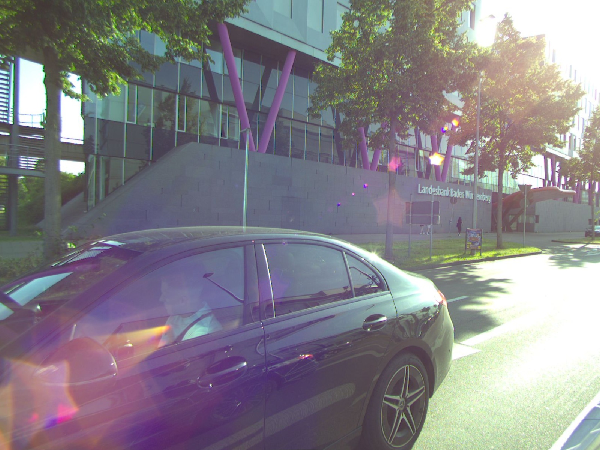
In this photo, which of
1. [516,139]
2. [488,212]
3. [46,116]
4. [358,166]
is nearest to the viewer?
[46,116]

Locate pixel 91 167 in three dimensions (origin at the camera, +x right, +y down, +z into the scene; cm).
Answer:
(-1118, -299, 2018)

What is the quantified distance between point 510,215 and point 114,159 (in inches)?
2024

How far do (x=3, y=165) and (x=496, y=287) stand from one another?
20358 mm

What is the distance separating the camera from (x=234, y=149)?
21.6 metres

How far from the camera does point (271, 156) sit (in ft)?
75.9

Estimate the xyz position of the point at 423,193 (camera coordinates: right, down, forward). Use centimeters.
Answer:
(1130, -278, 3391)

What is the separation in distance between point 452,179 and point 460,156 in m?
2.96

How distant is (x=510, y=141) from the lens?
18.3m

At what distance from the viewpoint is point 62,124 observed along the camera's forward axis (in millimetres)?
7378

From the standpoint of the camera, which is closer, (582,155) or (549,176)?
(582,155)

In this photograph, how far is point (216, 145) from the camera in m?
20.8

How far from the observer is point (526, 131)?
17226 millimetres

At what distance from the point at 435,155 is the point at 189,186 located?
82.1 ft

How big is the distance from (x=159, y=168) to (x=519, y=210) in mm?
51066

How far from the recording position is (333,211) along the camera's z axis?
26.7 metres

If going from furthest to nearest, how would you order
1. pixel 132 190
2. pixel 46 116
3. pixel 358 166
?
pixel 358 166, pixel 132 190, pixel 46 116

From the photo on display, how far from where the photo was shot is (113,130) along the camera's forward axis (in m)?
19.7

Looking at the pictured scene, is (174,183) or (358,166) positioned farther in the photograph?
(358,166)

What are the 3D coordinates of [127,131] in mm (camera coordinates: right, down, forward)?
(-9273, -4836, 20208)

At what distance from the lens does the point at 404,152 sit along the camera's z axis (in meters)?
34.4

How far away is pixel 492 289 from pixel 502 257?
867 cm

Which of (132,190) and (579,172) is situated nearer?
(132,190)
